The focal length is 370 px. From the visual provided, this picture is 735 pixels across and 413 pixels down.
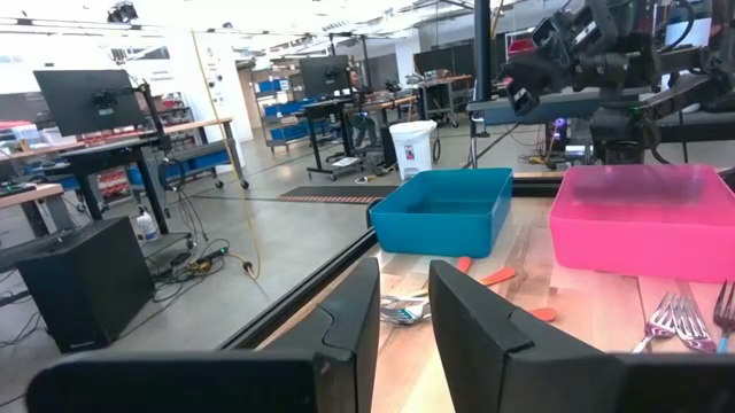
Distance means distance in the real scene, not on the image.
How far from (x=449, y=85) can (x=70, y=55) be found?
482.5cm

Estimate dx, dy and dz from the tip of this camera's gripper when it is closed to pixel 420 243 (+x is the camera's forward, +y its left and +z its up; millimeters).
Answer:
(442, -64, -31)

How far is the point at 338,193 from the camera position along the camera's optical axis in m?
4.213

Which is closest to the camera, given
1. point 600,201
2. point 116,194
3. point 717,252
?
point 717,252

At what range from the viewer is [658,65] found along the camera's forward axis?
0.569 meters

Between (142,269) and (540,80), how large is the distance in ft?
8.840

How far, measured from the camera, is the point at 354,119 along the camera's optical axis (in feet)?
17.005

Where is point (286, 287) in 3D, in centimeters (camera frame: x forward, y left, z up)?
(237.8, 53.9, -49.4)

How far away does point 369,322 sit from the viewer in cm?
7.0

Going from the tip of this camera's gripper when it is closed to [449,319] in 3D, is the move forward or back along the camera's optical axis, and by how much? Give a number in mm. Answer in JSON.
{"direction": "back", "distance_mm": 27}

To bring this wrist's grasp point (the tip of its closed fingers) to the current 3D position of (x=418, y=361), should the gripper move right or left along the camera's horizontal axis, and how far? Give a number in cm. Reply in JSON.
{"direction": "right", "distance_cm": 3.5}

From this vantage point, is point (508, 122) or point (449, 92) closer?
point (508, 122)

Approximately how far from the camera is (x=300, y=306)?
47.1cm

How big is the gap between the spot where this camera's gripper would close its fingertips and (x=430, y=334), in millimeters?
298

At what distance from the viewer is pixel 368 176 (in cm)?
474.4

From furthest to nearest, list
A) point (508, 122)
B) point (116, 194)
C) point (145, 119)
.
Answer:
point (116, 194), point (145, 119), point (508, 122)

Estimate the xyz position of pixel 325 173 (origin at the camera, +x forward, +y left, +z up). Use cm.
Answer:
(514.2, 62.4, 50.2)

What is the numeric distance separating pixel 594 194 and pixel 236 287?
2311mm

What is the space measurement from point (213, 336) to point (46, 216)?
5.712 feet

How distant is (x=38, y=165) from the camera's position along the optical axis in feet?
8.314

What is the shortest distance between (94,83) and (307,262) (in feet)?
6.422

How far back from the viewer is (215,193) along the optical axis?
5.054 metres

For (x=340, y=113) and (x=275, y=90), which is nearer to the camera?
(x=340, y=113)

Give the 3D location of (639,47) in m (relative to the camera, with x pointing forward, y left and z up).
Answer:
(0.549, -0.401, 0.243)

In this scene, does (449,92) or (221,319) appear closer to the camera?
(221,319)

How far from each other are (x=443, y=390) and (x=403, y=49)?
225.68 inches

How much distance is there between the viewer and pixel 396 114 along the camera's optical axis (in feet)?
18.063
